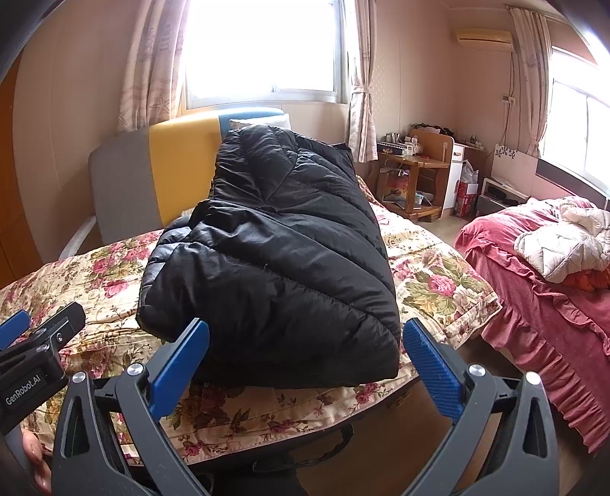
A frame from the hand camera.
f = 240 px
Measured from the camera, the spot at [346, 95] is 1515 mm away.
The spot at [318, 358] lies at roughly 157 mm from the camera.
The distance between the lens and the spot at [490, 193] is 1928 mm.
